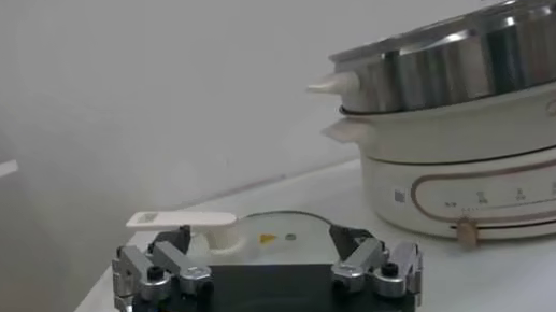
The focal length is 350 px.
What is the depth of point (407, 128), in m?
0.355
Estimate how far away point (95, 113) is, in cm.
76.9
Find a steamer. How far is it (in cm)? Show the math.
Location: (456, 60)
Edge pixels: (442, 20), (501, 238)
Span in the image = sqrt((501 - 442)**2 + (238 - 20)**2) = 226 px
Actual span ~ 21.0 cm
Depth = focal length * actual span / span in the image = 350 * 21.0 / 226 = 32.5 cm
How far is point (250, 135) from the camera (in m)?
0.763
